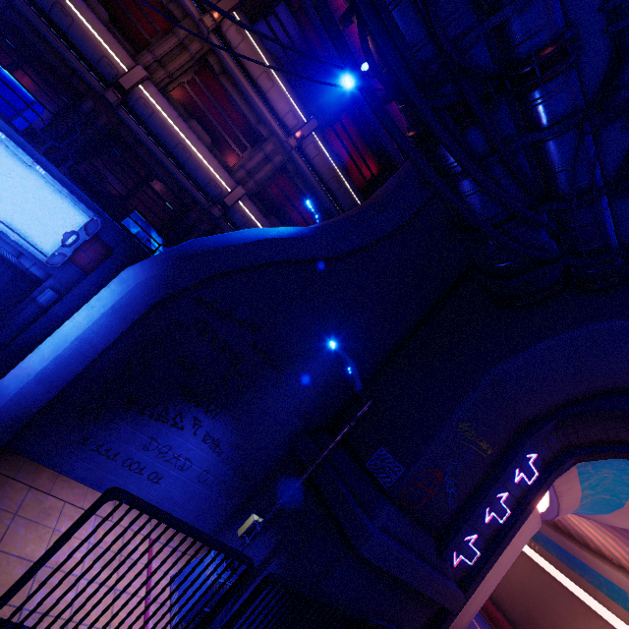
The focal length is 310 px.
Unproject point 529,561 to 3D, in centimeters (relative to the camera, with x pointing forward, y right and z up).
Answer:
(3428, 2341, -2694)

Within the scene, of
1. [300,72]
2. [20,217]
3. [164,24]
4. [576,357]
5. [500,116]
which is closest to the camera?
[500,116]

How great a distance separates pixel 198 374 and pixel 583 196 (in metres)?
8.91

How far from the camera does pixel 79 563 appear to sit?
3.53 metres

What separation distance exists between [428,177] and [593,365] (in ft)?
20.4

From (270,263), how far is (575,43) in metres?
6.72

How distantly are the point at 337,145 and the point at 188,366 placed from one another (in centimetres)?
1385

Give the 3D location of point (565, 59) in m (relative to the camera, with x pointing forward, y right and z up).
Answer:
(4.89, 3.90, 3.96)

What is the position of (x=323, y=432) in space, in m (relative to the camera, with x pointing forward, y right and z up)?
(9.30, 0.28, -3.50)

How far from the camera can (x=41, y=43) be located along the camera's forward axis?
1095 cm

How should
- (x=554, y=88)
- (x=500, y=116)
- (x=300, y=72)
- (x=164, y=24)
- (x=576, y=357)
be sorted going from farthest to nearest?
(x=300, y=72), (x=164, y=24), (x=576, y=357), (x=500, y=116), (x=554, y=88)

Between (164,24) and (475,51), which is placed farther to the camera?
(164,24)

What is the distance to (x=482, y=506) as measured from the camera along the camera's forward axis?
318 inches

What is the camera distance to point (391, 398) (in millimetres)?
8820

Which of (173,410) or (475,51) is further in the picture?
(173,410)

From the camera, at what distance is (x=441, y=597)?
7.38 meters

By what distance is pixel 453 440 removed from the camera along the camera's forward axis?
7.48m

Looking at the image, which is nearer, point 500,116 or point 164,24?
point 500,116

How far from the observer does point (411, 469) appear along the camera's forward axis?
709cm

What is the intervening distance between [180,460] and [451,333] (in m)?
8.05

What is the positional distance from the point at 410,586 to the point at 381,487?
200 cm

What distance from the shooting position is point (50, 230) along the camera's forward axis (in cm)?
706

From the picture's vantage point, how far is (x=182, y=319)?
284 inches
